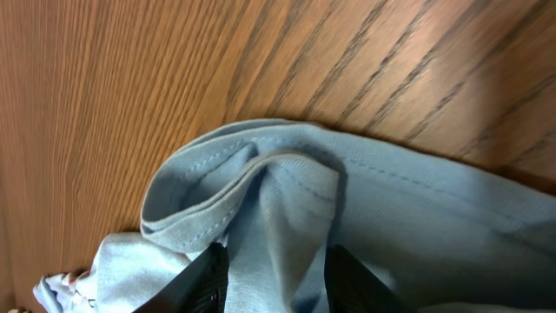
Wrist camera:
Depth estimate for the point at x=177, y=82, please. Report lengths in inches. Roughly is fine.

About 5 in

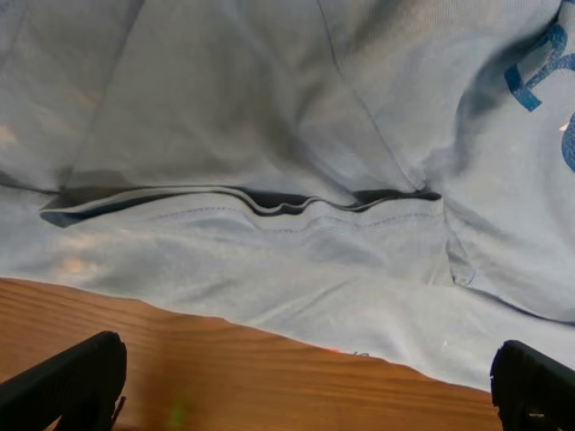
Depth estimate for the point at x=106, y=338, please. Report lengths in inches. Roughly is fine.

About 4 in

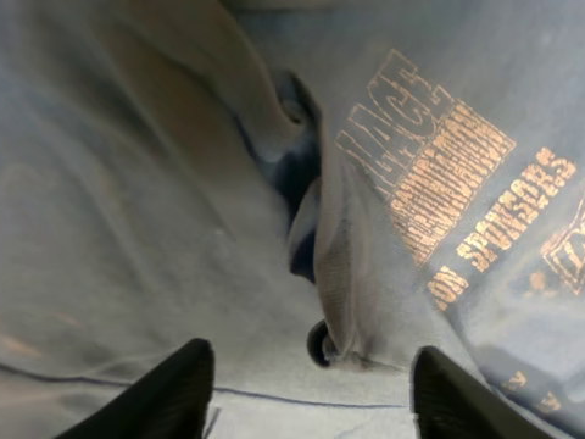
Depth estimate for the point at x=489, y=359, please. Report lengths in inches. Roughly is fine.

About 6 in

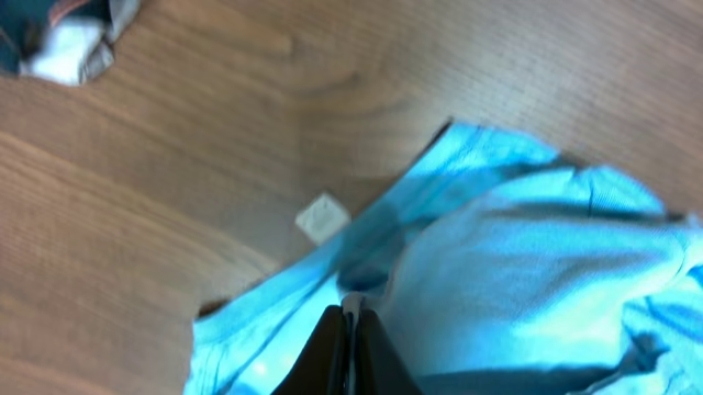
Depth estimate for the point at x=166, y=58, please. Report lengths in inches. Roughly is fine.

About 8 in

